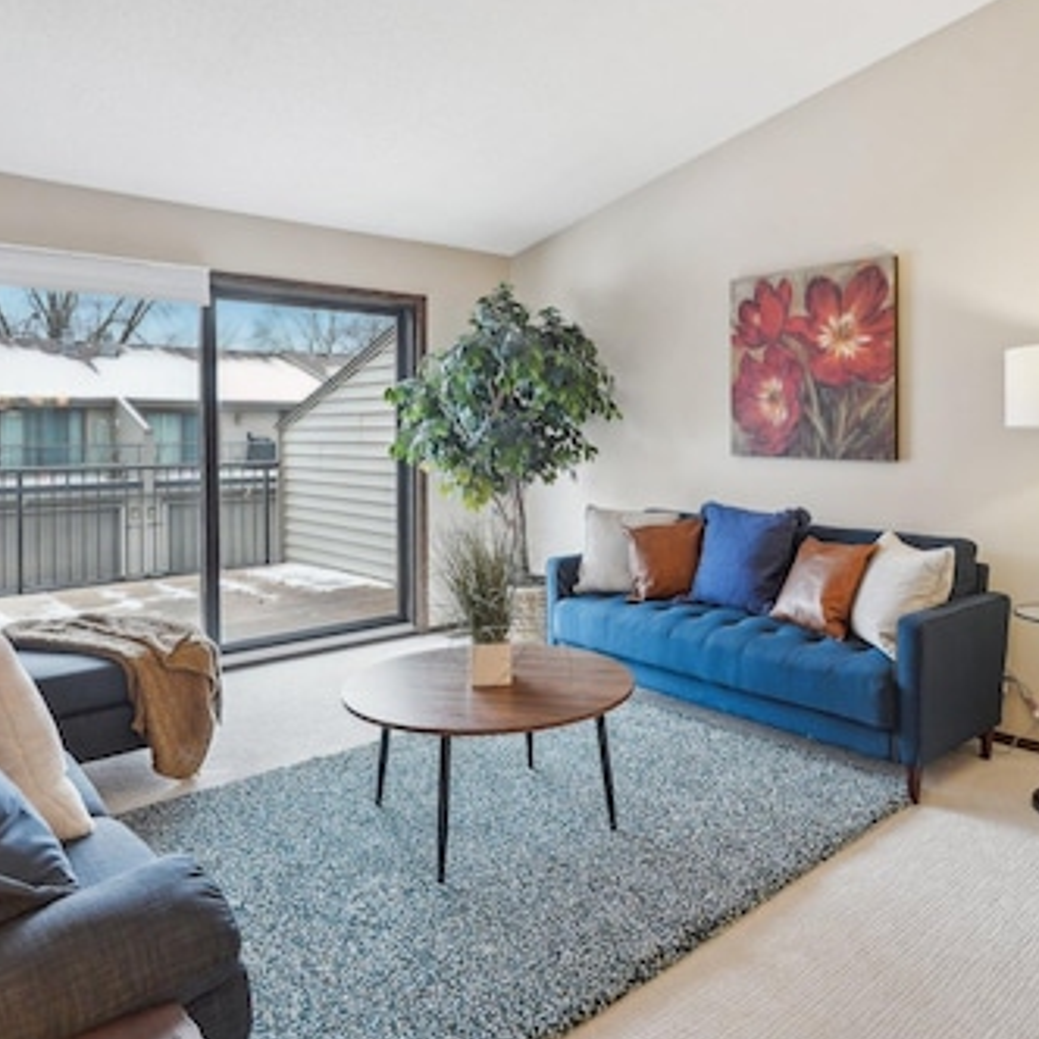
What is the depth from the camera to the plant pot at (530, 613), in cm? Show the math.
Opposite edges: (529, 581), (528, 643)
Actual span across the view ≈ 32.1 cm
Span in the image = √((529 - 528)² + (643 - 581)²) = 62 px
Focal length ≈ 890 px
Depth = focal length × actual span / span in the image = 890 × 32.1 / 62 = 460.8 cm
